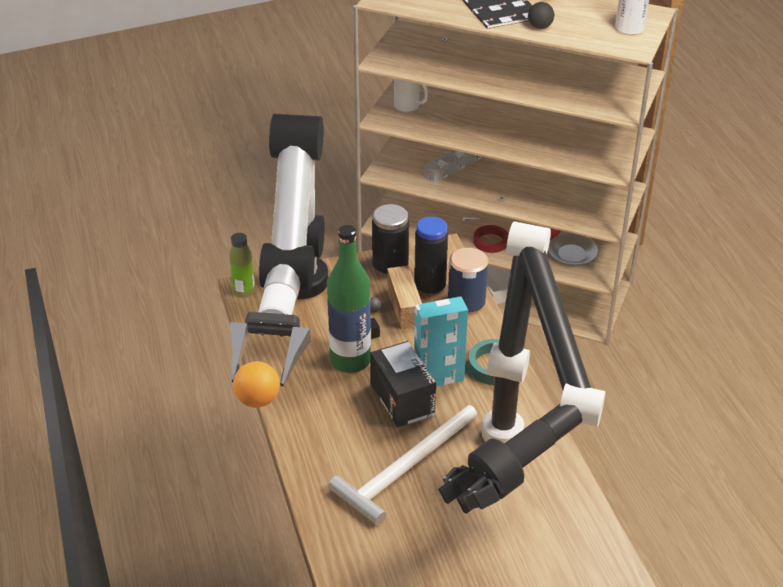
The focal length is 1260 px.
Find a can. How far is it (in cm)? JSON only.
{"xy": [468, 277], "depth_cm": 237.0}
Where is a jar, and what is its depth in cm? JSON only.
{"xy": [431, 255], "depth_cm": 240.7}
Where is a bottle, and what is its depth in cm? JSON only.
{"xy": [241, 267], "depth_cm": 241.6}
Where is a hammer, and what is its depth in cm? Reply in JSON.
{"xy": [397, 469], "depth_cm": 210.1}
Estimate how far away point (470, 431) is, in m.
2.198
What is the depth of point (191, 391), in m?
3.485
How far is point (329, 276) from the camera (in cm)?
220.6
